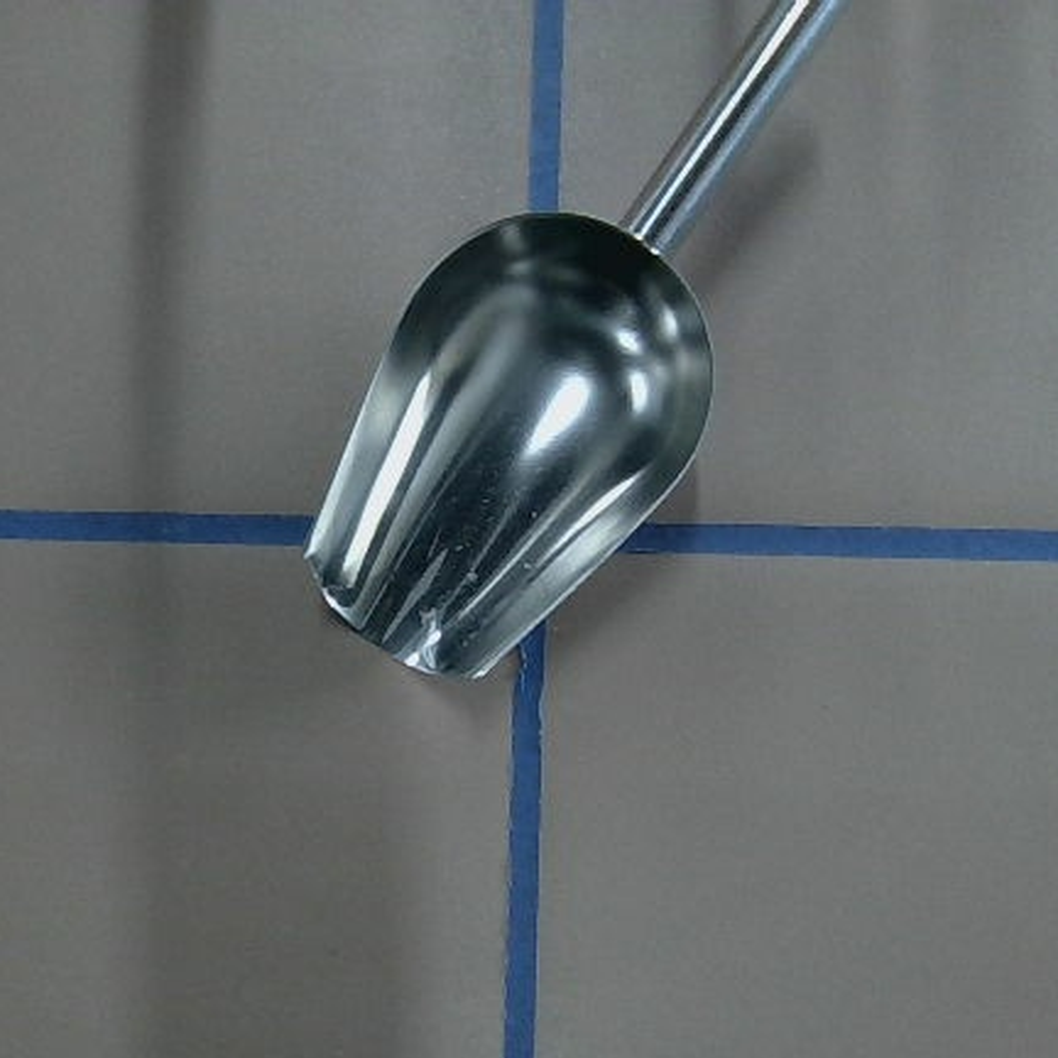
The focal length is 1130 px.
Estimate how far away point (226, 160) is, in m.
0.382
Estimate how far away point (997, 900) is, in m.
0.357
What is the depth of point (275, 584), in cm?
37.6
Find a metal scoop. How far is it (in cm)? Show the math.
Pixel: (522, 478)
Edge pixels: (446, 257), (712, 371)
Span in pixels = √((712 - 446)² + (371 - 257)²) = 289 px
True span ≈ 8.5 cm
Depth = focal length × true span / span in pixels = 1130 × 8.5 / 289 = 33.2 cm
